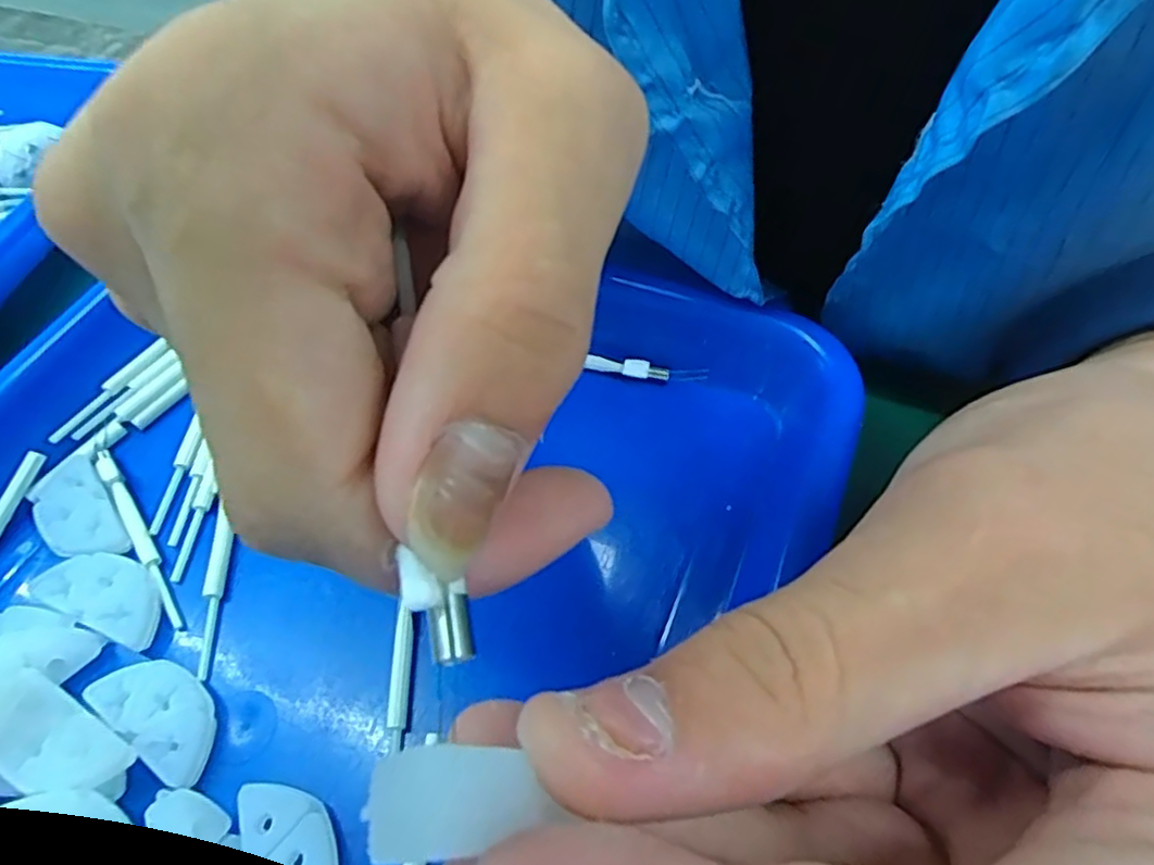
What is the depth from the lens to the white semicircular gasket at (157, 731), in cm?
17.9
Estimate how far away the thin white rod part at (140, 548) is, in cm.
21.0
